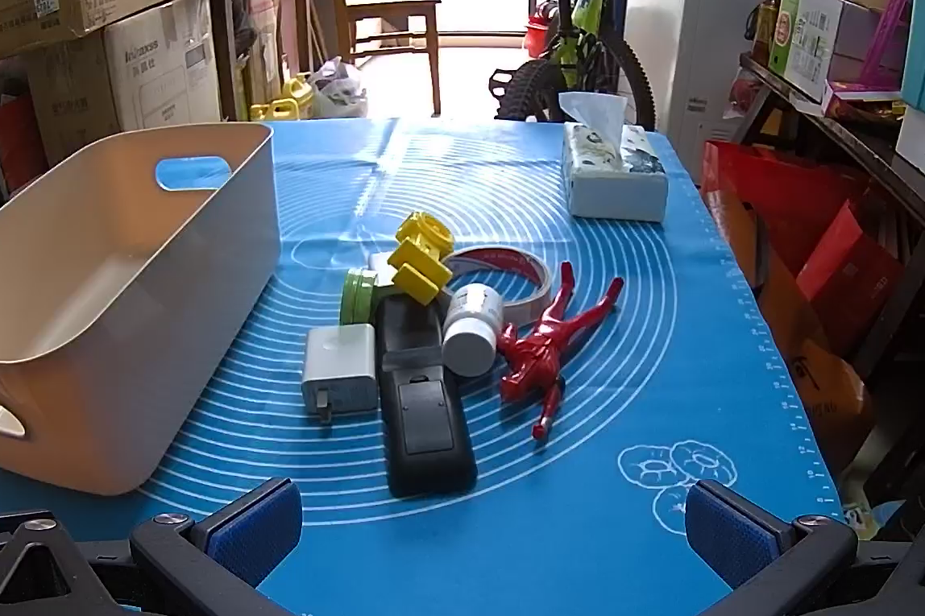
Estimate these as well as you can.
width of the white bottle at pixel (x=475, y=313), in millimeters? Just the number.
32
Q: distance between the beige plastic basket at pixel (x=82, y=258) and the white bottle at pixel (x=475, y=313), in millimeters? Just the number.
353
Find the depth of the beige plastic basket. In millimeters, please. Just the number.
421
